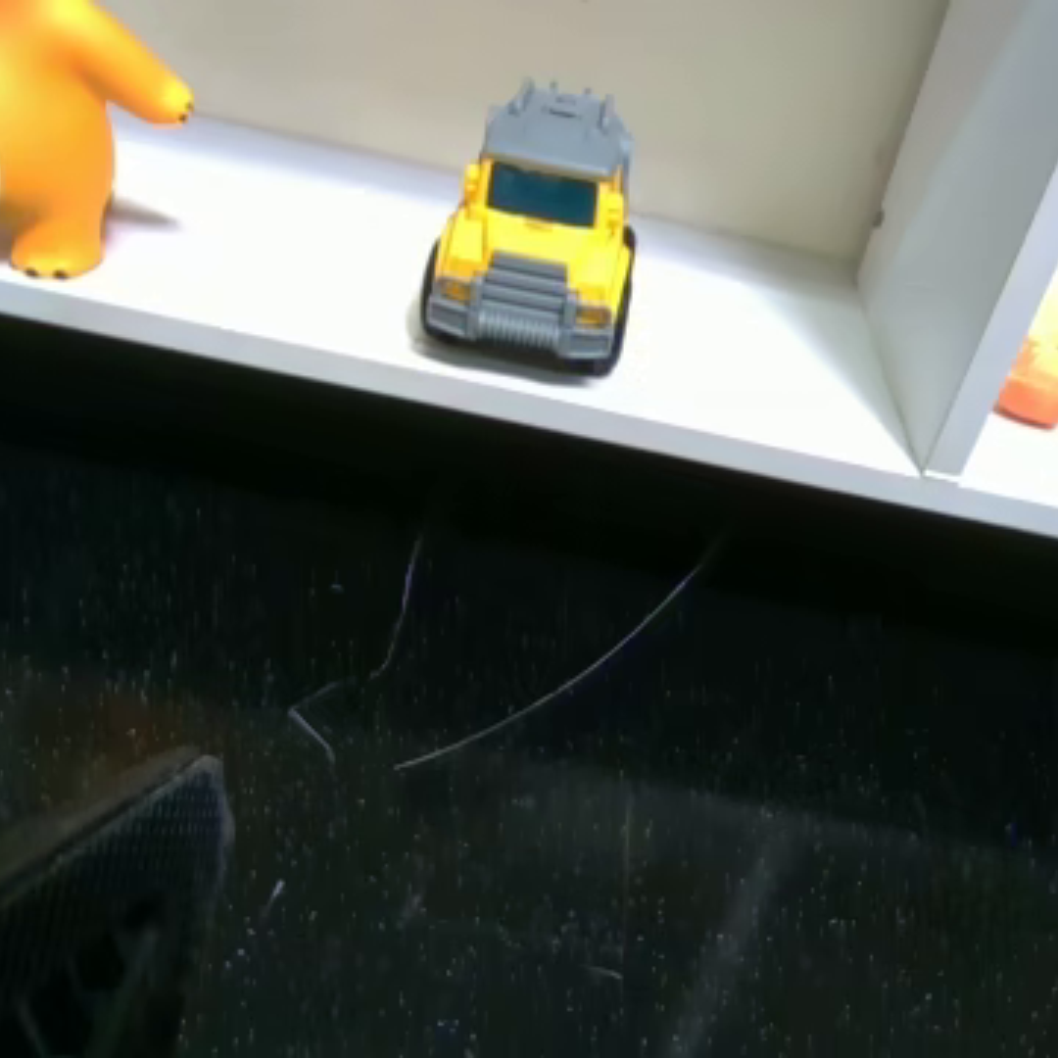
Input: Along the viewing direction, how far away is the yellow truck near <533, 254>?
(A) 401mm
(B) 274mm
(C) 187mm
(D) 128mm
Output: B
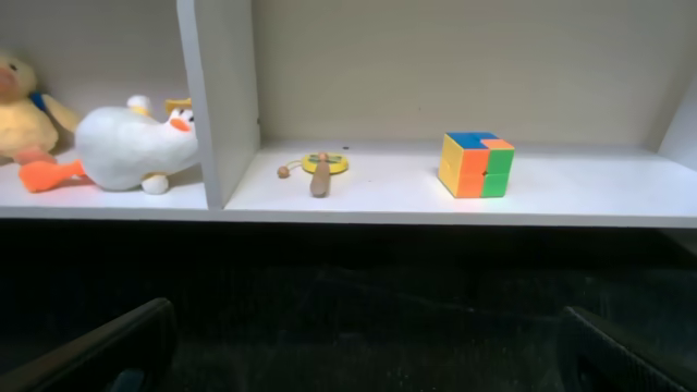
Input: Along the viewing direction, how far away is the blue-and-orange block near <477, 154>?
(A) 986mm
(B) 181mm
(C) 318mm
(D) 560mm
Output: C
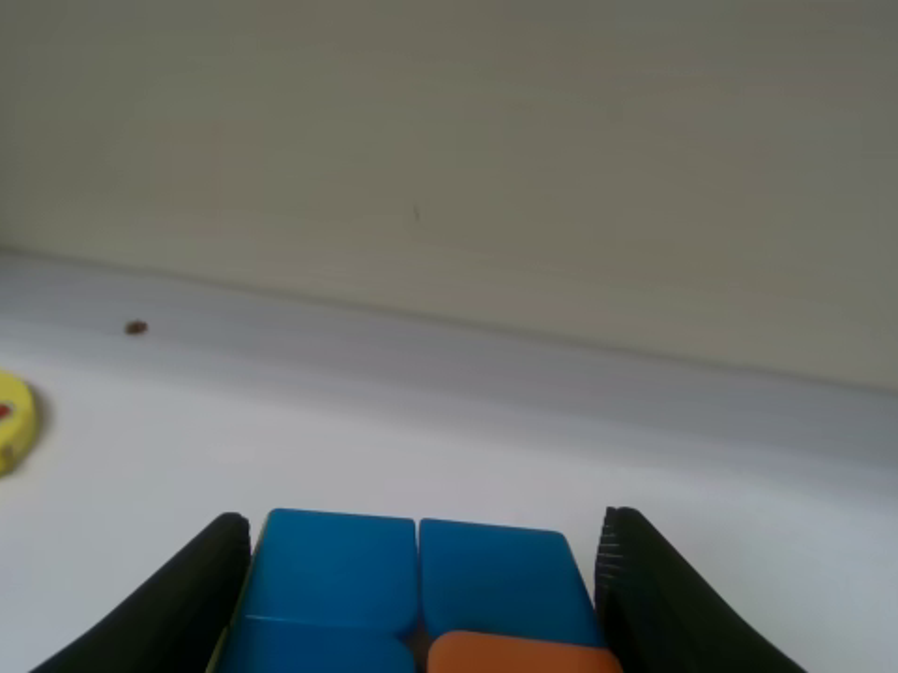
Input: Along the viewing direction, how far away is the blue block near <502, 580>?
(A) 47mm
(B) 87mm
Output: B
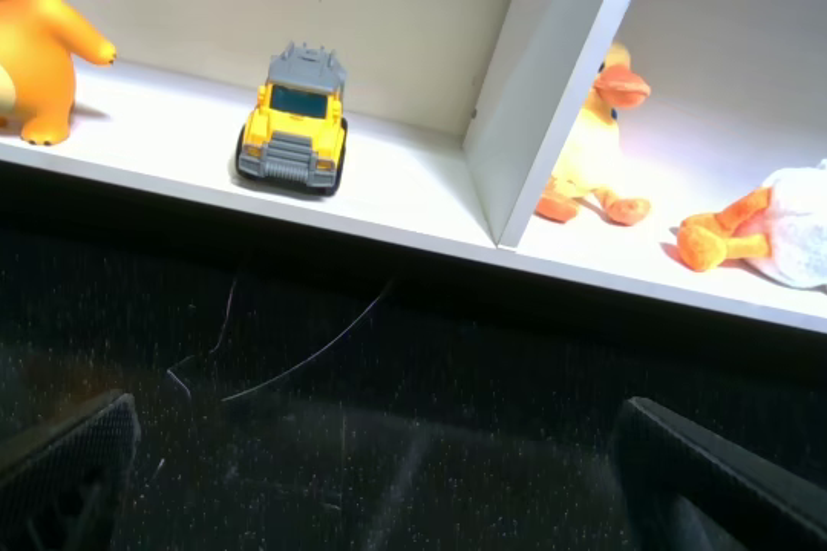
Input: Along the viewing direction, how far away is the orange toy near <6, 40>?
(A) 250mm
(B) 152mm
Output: A
